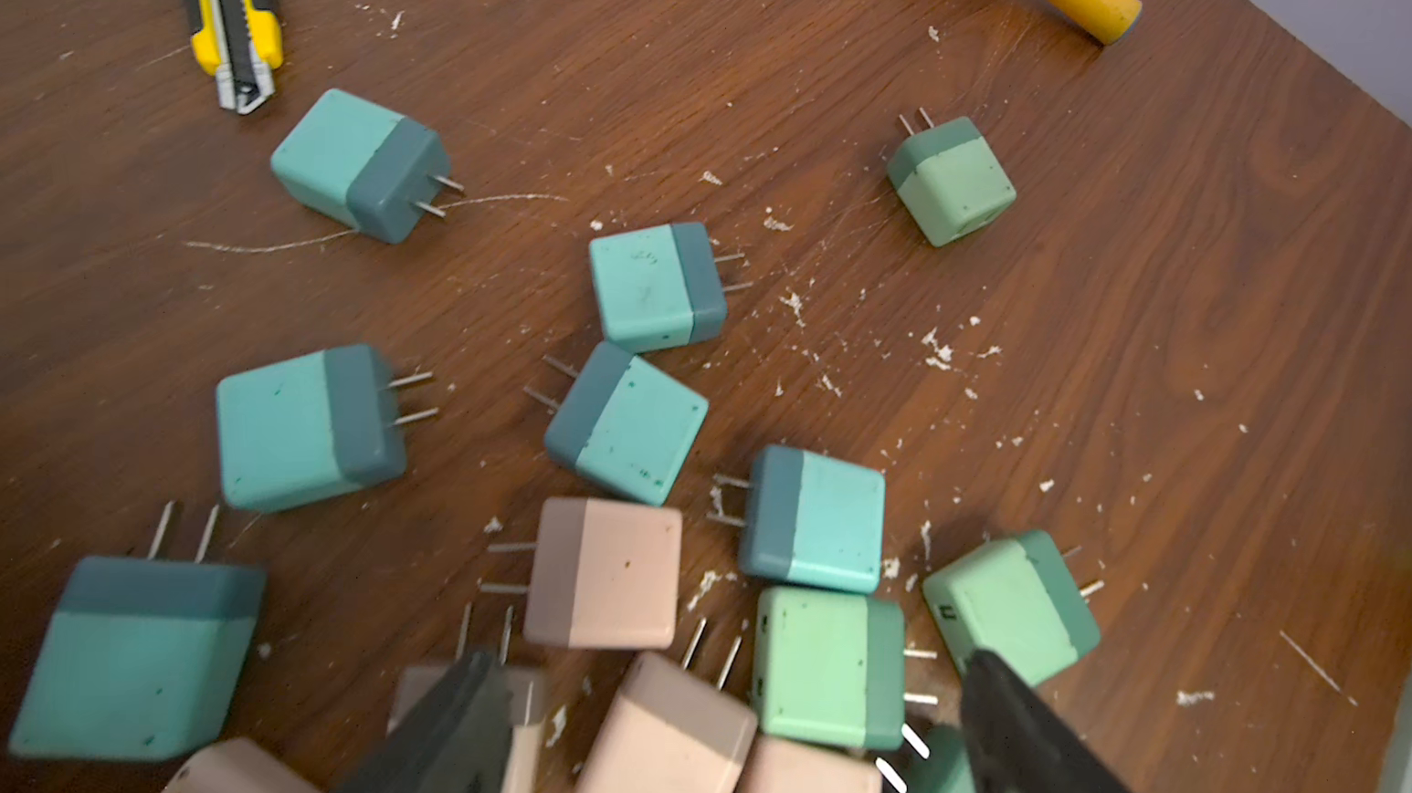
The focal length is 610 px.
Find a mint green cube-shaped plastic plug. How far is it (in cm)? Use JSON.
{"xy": [952, 182], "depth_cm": 27.6}
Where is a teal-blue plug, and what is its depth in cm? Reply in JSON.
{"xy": [361, 163], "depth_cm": 22.6}
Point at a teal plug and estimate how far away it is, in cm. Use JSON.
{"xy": [135, 673], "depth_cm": 16.1}
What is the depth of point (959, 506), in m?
0.249
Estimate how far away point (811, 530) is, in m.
0.206
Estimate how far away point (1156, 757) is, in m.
0.229
